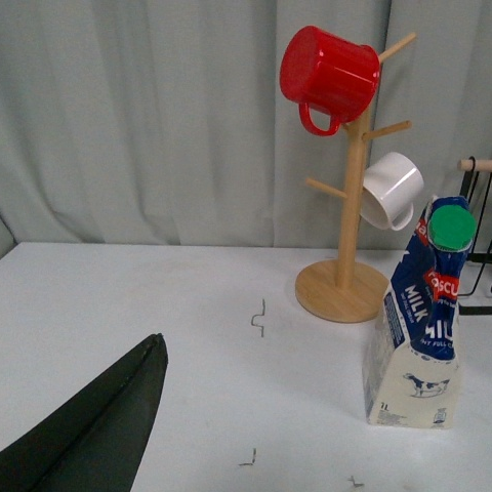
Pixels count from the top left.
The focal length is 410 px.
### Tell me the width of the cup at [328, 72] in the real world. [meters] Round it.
About 0.09 meters across.

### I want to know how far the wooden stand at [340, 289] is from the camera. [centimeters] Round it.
It's roughly 53 centimeters from the lens.

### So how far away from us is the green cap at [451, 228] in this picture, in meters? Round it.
About 0.28 meters from the camera.

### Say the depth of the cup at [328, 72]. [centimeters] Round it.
Around 35 centimeters.

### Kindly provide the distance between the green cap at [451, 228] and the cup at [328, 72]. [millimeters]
The distance is about 174 millimeters.

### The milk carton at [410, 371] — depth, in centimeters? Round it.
Looks like 32 centimeters.

